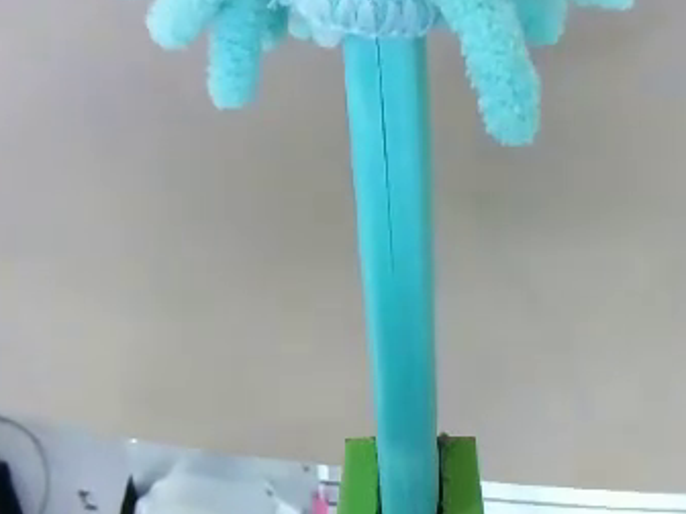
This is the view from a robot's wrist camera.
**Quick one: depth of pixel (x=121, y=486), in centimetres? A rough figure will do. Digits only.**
188

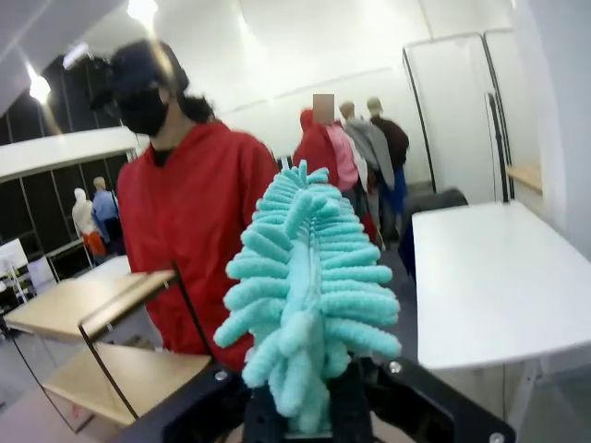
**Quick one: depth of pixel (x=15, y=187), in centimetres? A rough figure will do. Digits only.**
501

